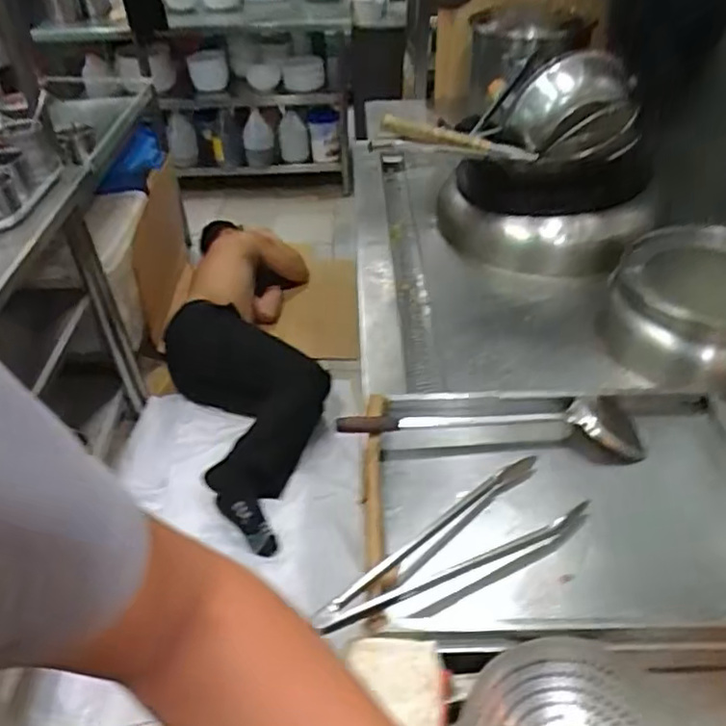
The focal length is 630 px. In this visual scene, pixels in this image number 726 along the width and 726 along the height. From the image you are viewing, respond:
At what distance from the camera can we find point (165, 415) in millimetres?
2016

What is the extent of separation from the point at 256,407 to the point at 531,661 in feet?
4.88

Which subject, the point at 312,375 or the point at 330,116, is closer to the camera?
the point at 312,375

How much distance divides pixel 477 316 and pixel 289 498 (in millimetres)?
783

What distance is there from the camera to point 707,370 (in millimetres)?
1089

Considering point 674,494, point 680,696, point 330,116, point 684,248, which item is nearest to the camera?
point 680,696

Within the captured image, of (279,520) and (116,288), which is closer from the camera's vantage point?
(279,520)

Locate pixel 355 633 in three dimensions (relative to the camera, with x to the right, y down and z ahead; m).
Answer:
(-0.008, 0.310, 0.726)

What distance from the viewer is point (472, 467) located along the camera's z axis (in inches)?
36.39

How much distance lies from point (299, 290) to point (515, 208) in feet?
3.85

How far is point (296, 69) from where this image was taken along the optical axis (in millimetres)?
2597

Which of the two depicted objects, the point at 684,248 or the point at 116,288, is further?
the point at 116,288

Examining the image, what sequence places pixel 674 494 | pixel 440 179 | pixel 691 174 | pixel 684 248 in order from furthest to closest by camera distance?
pixel 440 179 > pixel 691 174 > pixel 684 248 > pixel 674 494

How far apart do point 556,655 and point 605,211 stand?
976 millimetres

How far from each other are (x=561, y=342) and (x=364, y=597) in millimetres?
770

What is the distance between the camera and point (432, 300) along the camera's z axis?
1.41m

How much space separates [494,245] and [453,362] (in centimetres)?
34.2

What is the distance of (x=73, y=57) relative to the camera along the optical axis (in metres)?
2.36

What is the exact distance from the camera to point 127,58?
2.11 m

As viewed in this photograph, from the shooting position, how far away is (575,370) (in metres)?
1.15

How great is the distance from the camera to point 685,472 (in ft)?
2.99

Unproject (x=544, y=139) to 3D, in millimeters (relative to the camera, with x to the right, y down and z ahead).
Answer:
(408, -503, 1424)

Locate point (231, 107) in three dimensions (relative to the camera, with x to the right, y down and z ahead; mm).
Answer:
(-550, -1069, 2648)
